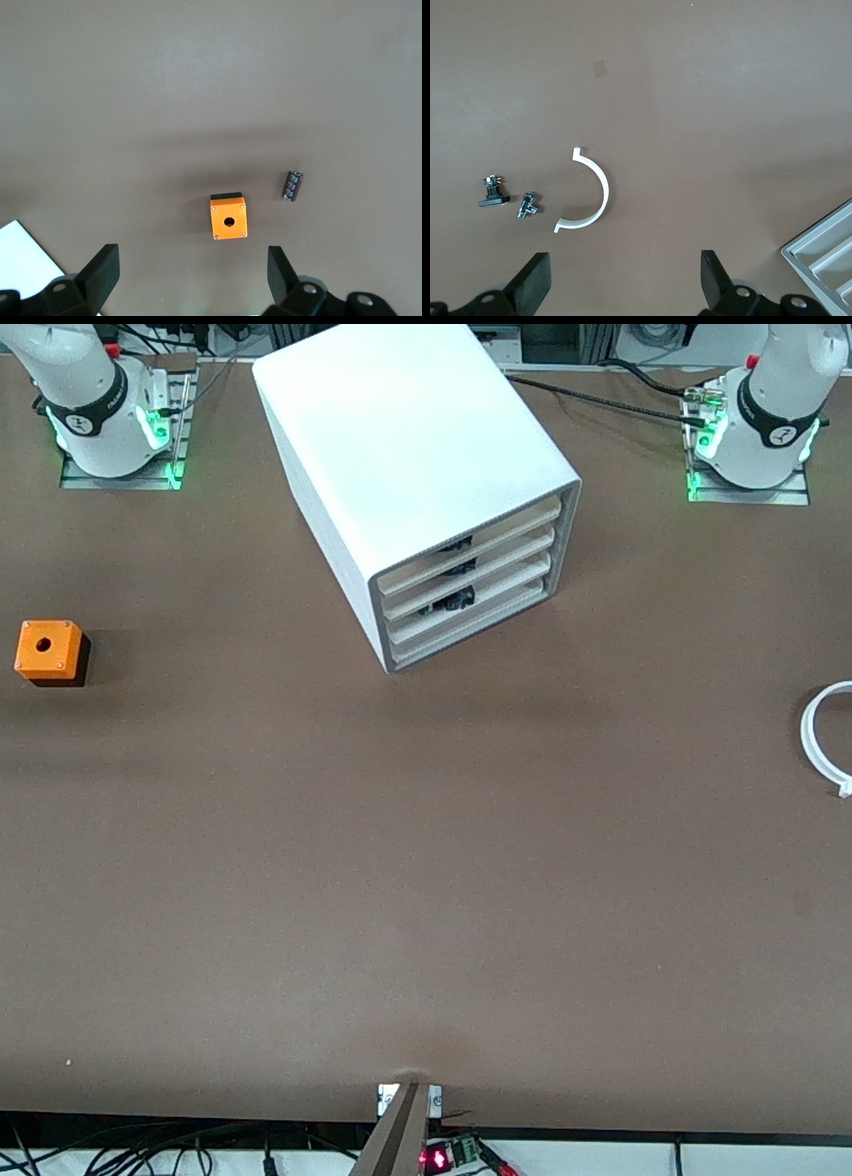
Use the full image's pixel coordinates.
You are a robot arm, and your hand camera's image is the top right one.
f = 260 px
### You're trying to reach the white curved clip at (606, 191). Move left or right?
left

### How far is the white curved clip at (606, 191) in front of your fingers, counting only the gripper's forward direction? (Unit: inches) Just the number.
15

